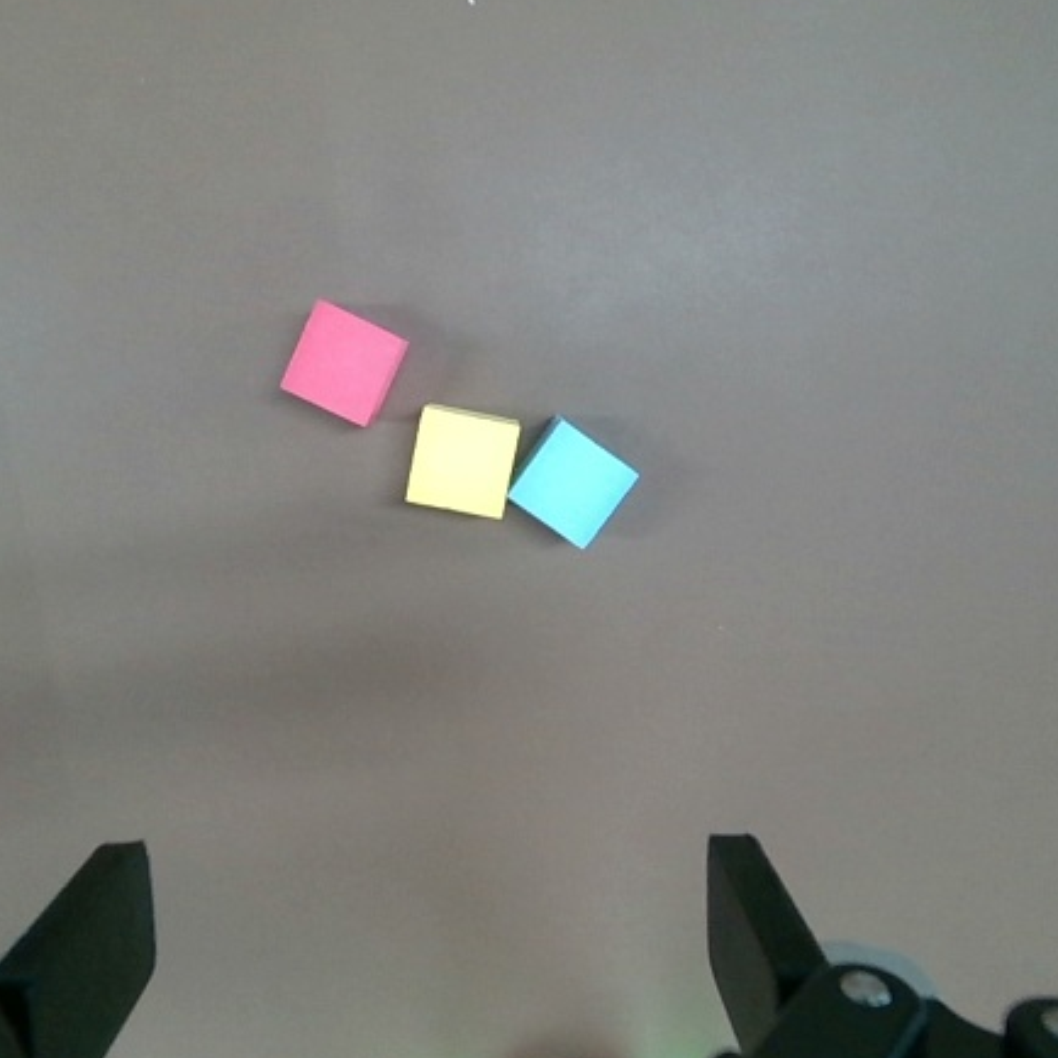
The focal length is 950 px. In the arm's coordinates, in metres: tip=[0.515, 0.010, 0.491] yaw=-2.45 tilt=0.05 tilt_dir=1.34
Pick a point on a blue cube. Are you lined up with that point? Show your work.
Blue cube: at (571, 483)
Spot straight below the gripper: (494, 506)
Gap right in the image ≈ 0.048 m
Gap up in the image ≈ 0.014 m
Image right, in the arm's axes = (cos(yaw), sin(yaw)) = (cos(-2.45), sin(-2.45)) = (-0.770, -0.638)
Image up, in the arm's axes = (-sin(yaw), cos(yaw)) = (0.638, -0.770)
Move = gap right × image right + gap up × image up = 0.048 × (-0.770, -0.638) + 0.014 × (0.638, -0.770) = (-0.028, -0.041) m
Goal = tip + move = (0.515, 0.010) + (-0.028, -0.041) = (0.487, -0.031) m
Length of the move = √((-0.028)² + (-0.041)²) = 0.050 m
Lined up (within 0.02 m)? 0.050 ≥ 0.02, so no
